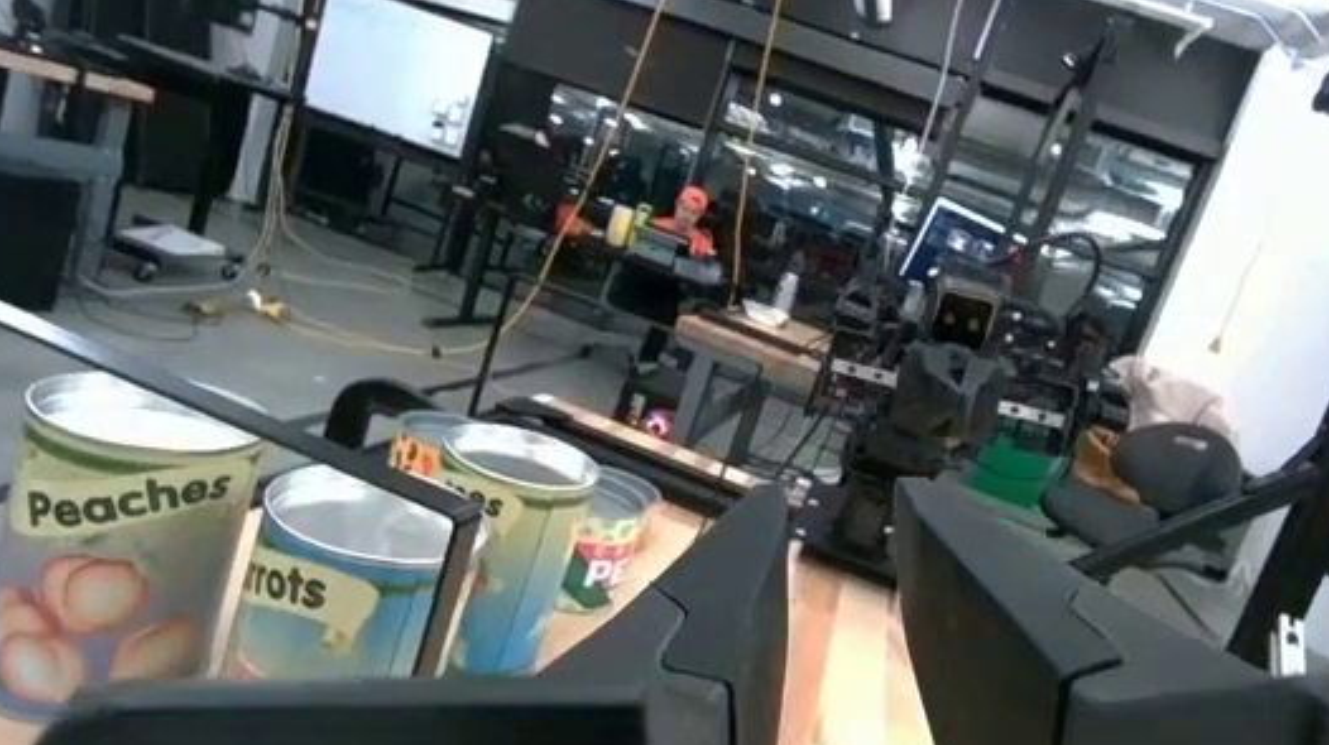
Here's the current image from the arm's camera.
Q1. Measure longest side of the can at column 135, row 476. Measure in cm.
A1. roughly 9.1 cm

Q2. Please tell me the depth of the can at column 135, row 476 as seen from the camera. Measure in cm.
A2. roughly 23.5 cm

